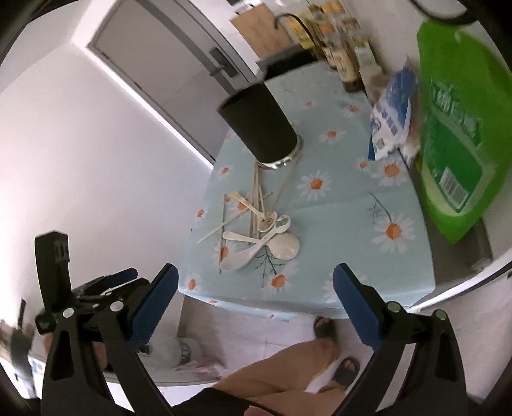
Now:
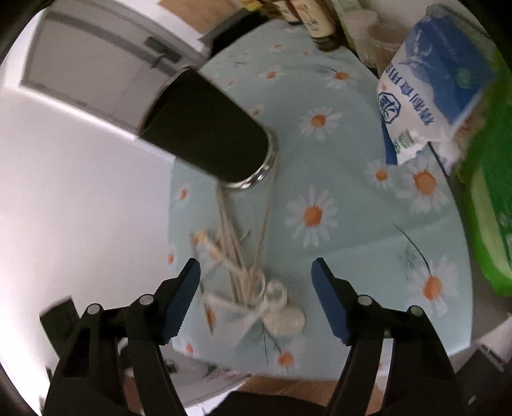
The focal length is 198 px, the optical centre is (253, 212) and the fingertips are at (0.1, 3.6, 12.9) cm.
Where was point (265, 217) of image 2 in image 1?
[284, 183]
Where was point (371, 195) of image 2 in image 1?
[355, 175]
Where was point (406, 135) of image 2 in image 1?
[381, 141]
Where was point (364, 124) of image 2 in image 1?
[359, 137]
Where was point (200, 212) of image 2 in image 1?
[235, 182]
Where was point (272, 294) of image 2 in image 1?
[281, 221]
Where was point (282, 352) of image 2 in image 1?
[276, 274]
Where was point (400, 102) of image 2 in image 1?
[380, 123]
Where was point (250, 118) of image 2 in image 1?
[290, 125]
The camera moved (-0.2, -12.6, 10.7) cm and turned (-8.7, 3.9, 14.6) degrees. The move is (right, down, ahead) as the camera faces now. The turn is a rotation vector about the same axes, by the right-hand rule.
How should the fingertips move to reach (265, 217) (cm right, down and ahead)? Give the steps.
Match in image 1: (284, 183)
Lens distortion: small
Without the rotation = (284, 183) rotated by (8.7, -3.9, -14.6) degrees = (259, 147)
Disparity in y = 147 - 217 = -70 px
Pixels from centre = 147 - 212 = -65 px
Depth = (focal length · move down - pixels from centre · move ahead) / disparity = (198 · (-12.6) - (-65) · 10.7) / (-70) = (-2494.8 - (-695.5)) / (-70) = -1799.3 / (-70) = 25.7 cm
Right of the camera = (x - centre x) · depth / focal length = (265 - 253) · 25.7 / 198 = 1.6 cm
Down from the camera = (y - centre y) · depth / focal length = (217 - 212) · 25.7 / 198 = 0.6 cm
Offset = (right, down, depth) - fingertips = (1.6, 0.6, 25.7) - (0.1, 3.6, 12.9) = (1.5, -3.0, 12.8) cm
Would closing now pinch that exact spot? no
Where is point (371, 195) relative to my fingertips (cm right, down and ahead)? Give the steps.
Match in image 1: (355, 175)
Lens distortion: too large to triangulate
Depth by eye ≈ 18.2 cm
Right of the camera ≈ 12.4 cm
Down from the camera ≈ -1.8 cm
Offset = (right, down, depth) - fingertips = (12.4, -1.8, 18.2) - (0.1, 3.6, 12.9) = (12.3, -5.4, 5.3) cm
Would closing now pinch that exact spot? no
